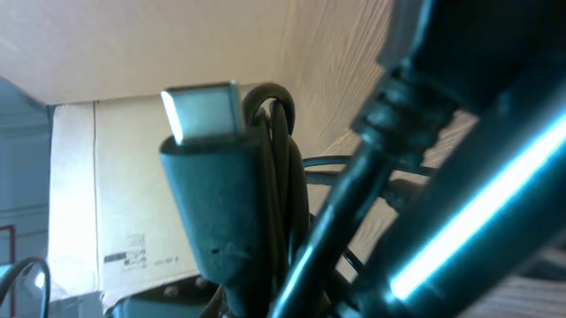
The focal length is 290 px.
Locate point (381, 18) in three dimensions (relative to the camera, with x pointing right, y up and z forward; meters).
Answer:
(0.124, 0.170, 0.350)

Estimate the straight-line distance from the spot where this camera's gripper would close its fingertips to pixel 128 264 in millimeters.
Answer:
1017

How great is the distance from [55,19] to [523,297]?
0.891 meters

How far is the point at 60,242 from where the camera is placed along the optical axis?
91.9 centimetres

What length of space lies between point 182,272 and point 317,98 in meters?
0.726

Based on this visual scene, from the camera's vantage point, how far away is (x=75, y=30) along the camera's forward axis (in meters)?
0.656

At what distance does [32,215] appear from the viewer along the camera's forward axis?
2238 mm

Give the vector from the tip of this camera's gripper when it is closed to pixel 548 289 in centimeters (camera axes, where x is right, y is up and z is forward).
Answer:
(19.7, -6.2, 11.5)

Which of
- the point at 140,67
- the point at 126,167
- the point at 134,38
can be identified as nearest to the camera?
the point at 134,38

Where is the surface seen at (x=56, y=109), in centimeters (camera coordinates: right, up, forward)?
(-80.7, 17.4, 102.1)

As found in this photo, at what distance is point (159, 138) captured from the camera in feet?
3.399

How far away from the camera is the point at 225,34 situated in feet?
2.521

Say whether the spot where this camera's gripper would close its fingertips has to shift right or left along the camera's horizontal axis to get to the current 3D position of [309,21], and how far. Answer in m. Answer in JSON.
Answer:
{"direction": "right", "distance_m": 0.059}

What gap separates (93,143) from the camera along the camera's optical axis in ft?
3.293

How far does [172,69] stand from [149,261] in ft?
2.046

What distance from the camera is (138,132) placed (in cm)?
103.0

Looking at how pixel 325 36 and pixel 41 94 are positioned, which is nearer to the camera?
pixel 325 36

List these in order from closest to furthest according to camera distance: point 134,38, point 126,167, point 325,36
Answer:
point 325,36 < point 134,38 < point 126,167

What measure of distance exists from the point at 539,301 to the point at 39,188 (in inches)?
117.39

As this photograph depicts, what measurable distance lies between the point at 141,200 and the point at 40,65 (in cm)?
47.9

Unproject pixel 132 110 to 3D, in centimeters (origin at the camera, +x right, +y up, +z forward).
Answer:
(-54.4, 17.1, 104.6)

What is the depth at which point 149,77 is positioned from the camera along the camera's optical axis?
0.892 metres

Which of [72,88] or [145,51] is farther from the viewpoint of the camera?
[72,88]

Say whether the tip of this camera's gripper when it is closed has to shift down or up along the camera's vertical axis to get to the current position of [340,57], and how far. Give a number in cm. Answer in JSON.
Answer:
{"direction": "up", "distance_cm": 20.1}

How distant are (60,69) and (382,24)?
0.846 m

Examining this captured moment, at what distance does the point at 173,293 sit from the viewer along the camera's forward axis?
0.507 feet

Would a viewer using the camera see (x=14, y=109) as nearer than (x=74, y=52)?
No
